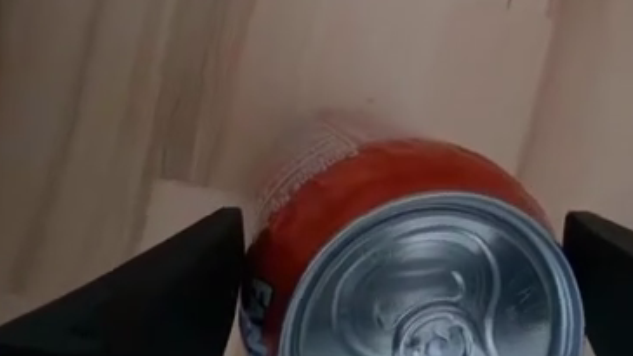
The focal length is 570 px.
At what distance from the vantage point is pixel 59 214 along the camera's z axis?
204 millimetres

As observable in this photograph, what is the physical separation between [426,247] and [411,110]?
127 mm

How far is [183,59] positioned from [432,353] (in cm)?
14.2

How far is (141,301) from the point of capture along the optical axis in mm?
68

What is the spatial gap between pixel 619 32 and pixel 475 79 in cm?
6.5

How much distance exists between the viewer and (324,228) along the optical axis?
91mm

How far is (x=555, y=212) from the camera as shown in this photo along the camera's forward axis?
22.6 centimetres

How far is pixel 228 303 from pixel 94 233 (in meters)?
0.128

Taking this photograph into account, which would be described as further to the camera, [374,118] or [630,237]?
[374,118]

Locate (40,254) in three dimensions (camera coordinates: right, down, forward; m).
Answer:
(-0.095, 0.026, 0.206)

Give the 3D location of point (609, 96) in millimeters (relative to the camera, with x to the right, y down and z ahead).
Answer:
(120, -33, 219)

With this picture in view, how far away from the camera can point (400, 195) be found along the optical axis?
9.0 centimetres

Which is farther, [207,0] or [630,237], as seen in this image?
[207,0]

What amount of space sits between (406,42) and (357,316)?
0.138 metres

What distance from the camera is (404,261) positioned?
0.300 feet

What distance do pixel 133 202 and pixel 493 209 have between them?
0.488 ft

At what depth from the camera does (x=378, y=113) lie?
210 millimetres

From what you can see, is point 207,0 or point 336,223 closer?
point 336,223

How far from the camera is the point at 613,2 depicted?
0.211m

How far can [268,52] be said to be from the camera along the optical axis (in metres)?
0.201

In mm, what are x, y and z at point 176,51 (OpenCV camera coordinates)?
(-48, -44, 198)
